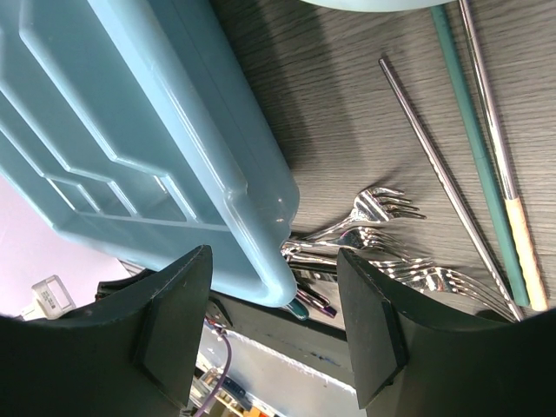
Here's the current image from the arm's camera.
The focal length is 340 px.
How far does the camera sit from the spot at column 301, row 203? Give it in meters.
0.275 meters
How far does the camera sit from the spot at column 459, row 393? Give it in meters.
0.054 meters
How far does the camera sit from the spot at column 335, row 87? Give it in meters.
0.191 meters
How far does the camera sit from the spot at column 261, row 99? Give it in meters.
0.231 meters
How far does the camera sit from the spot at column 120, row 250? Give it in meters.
0.354 meters
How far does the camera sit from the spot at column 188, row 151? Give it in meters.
0.144 meters
